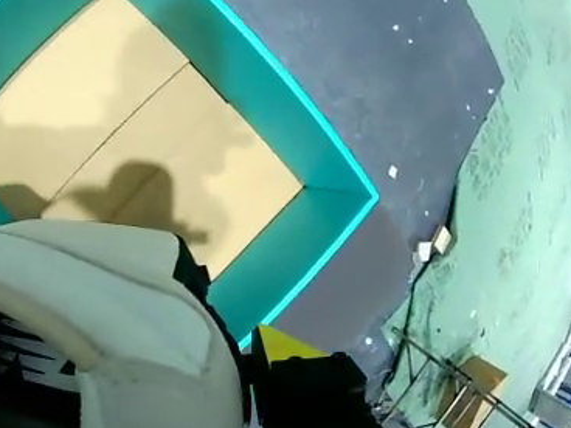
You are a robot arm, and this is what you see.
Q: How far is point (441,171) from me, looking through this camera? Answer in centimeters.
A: Estimated at 166.2 centimeters.
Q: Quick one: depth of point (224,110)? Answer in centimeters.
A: Estimated at 36.6 centimeters.
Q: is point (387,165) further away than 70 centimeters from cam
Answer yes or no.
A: Yes.
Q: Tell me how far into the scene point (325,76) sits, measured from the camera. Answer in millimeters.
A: About 1249 millimeters.
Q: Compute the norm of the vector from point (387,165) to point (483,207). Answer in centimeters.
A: 96.7 centimeters
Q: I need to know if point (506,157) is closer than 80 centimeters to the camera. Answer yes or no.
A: No.
